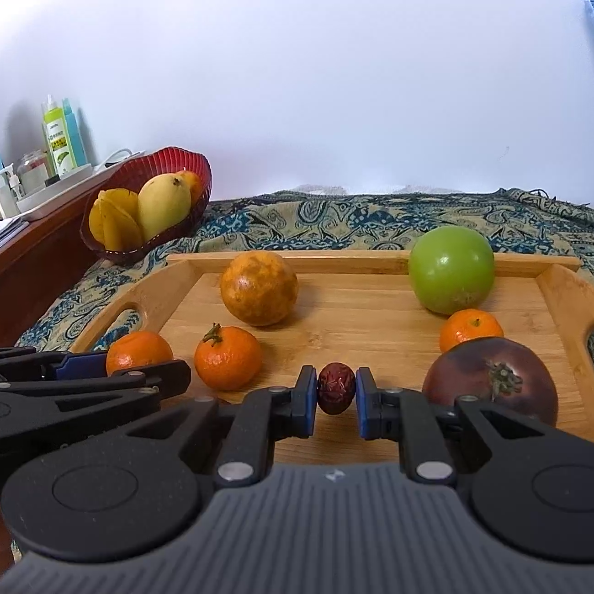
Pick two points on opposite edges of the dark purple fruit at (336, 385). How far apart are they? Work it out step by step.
Real size ≈ 2.1 cm
Opposite edges: (336, 362), (336, 414)
Apparent size = 414 - 362 = 52 px
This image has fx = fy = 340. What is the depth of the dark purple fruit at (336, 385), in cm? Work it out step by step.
Distance = focal length · real size / apparent size = 340 · 2.1 / 52 = 13.7 cm
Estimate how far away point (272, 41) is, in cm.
45.2
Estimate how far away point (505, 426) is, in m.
0.075
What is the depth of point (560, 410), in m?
0.150
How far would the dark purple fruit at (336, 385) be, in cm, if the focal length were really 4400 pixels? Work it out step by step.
Distance = focal length · real size / apparent size = 4400 · 2.1 / 52 = 177.7 cm
